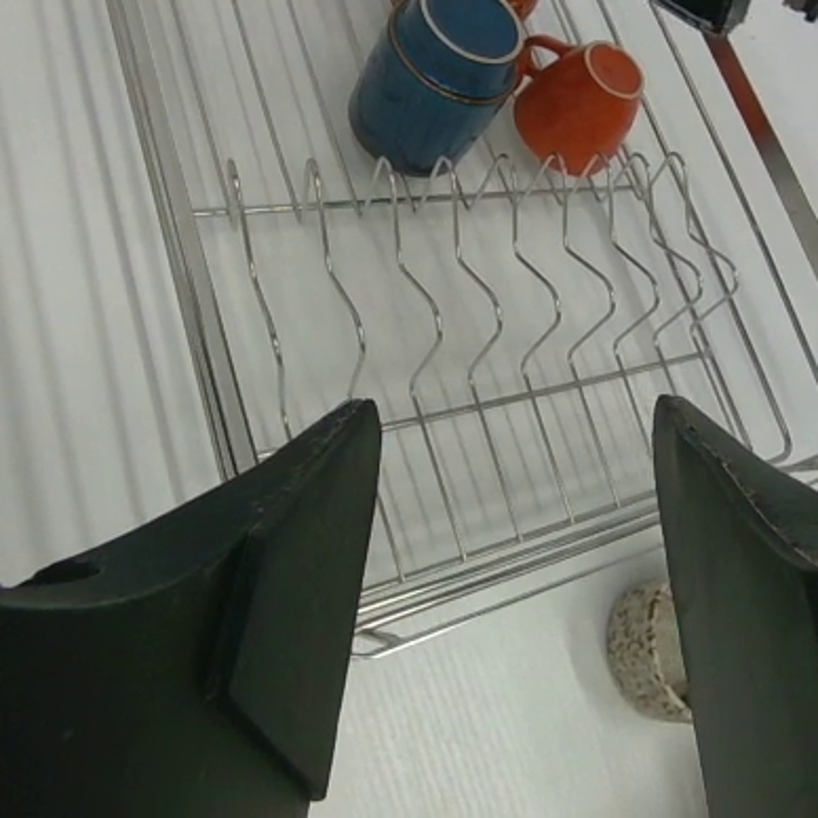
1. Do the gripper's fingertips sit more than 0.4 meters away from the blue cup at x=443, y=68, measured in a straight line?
nope
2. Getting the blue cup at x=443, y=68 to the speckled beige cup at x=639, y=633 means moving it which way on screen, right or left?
right
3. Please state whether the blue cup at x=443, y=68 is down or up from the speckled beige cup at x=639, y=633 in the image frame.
up
